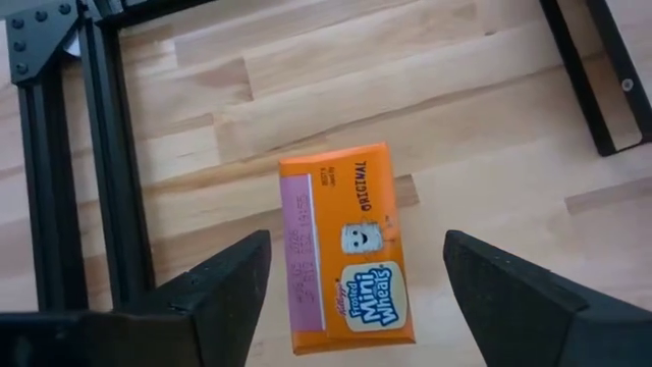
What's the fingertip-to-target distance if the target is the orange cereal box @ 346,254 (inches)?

0.3 in

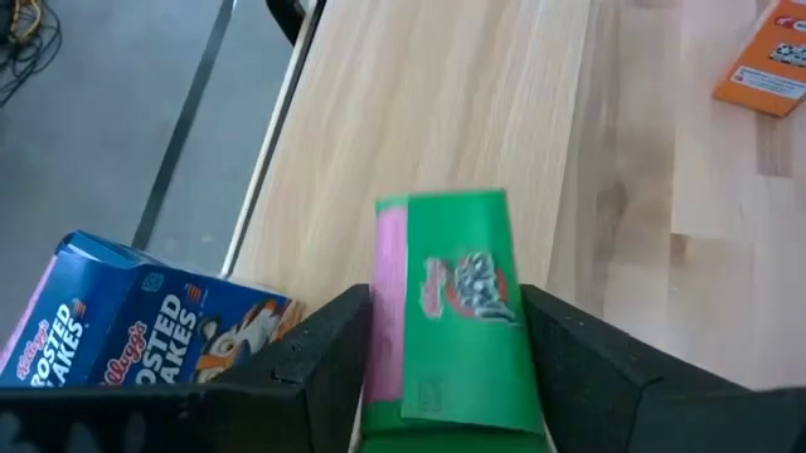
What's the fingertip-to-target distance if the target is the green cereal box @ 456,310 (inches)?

0.7 in

